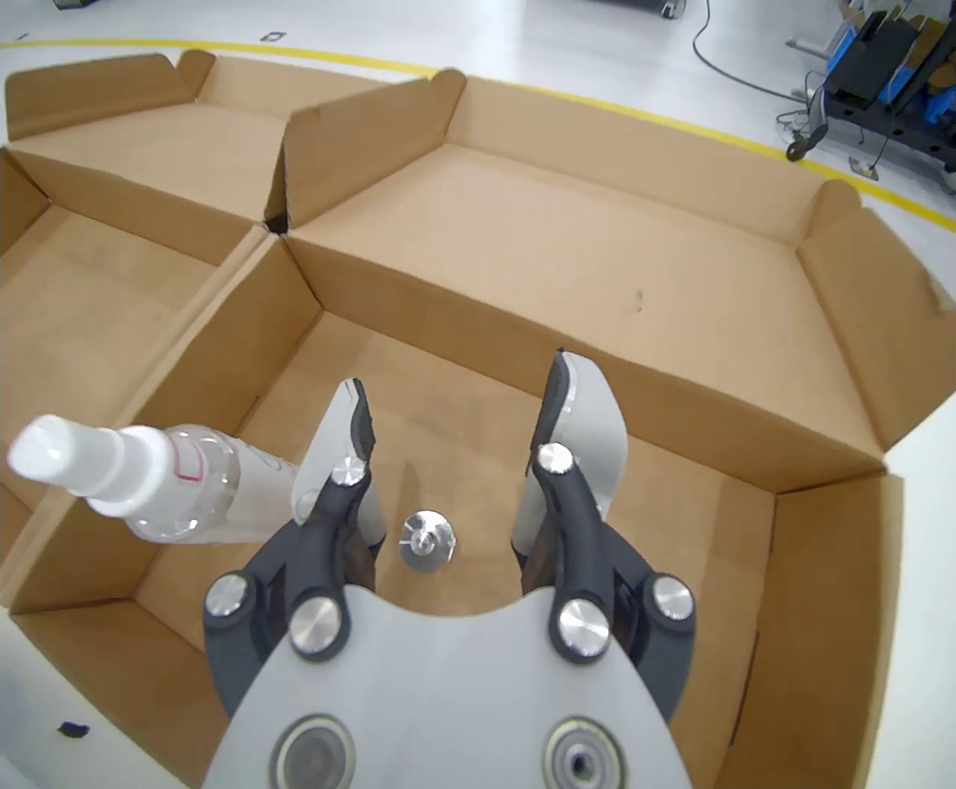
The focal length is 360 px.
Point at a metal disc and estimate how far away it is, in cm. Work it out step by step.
Pixel: (428, 540)
Endpoints: (419, 570), (435, 512)
Size in the image = √((435 - 419)² + (570 - 512)²) = 60 px
Physical size ≈ 2.4 cm
Depth = focal length · physical size / size in the image = 360 · 2.4 / 60 = 14.4 cm
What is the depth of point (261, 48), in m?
1.74
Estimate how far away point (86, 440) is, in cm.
8.1
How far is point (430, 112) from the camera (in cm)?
27.8
